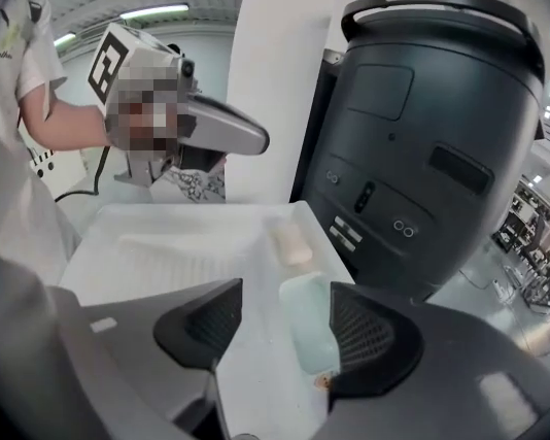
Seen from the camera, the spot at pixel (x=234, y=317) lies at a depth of 3.5 inches.
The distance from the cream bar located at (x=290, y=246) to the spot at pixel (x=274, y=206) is 4.6 inches.
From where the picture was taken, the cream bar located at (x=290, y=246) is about 10.2 inches away.
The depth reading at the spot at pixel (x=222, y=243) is 11.2 inches.
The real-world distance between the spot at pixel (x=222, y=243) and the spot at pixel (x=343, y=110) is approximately 17.2 inches.
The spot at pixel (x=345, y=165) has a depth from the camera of 14.6 inches.
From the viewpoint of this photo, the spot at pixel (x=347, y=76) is 11.3 inches away.
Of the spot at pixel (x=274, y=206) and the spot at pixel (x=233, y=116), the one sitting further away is the spot at pixel (x=274, y=206).
